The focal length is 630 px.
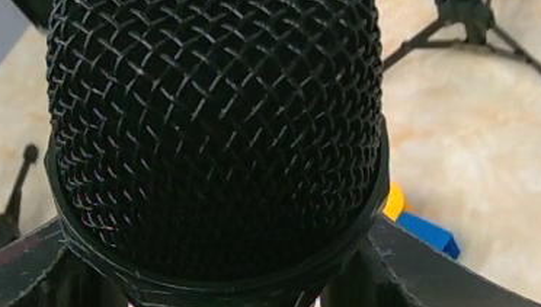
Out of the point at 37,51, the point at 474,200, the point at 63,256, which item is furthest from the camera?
the point at 37,51

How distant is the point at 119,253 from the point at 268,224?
0.064 feet

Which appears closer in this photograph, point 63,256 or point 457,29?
point 63,256

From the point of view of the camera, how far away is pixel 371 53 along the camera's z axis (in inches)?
3.01

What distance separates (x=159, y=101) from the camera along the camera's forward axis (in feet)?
0.22

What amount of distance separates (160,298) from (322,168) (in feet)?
0.08

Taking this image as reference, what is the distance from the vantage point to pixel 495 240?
0.45 m

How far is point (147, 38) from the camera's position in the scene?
66 millimetres

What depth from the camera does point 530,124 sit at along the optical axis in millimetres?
478

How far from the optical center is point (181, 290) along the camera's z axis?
7.6cm

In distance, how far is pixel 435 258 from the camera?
9.4 cm

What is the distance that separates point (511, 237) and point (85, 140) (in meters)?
0.42

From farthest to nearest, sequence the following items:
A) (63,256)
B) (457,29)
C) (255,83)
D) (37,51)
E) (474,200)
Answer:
(37,51) → (457,29) → (474,200) → (63,256) → (255,83)

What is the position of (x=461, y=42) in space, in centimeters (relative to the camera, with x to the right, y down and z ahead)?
(15.6, -9.1, 51.5)

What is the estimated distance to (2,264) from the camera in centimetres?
8.9

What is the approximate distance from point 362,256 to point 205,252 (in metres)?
0.03

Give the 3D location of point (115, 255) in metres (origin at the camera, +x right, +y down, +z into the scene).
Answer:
(-0.020, 0.013, 0.079)

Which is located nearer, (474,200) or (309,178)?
(309,178)

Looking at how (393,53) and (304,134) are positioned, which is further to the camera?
(393,53)

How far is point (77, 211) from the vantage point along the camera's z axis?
3.22 inches

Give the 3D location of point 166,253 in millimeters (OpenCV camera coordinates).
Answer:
(-12, 12, 76)
